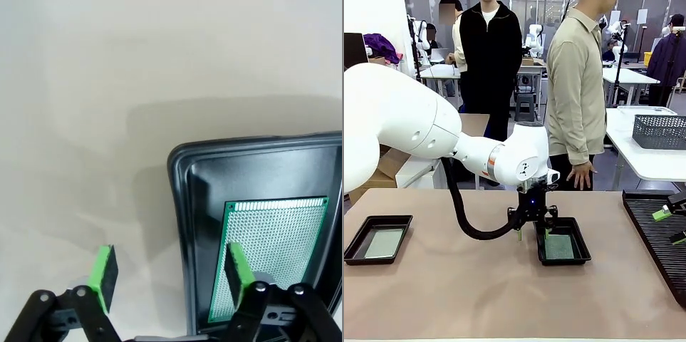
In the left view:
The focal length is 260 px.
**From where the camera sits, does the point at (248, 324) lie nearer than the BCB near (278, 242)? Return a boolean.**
True

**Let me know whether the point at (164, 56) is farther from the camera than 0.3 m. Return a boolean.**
False

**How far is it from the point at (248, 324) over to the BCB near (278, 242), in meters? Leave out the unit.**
0.108

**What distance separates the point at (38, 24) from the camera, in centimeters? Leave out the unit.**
11.0

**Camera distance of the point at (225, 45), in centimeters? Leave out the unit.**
12.4

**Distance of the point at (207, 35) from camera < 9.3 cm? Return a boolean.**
False

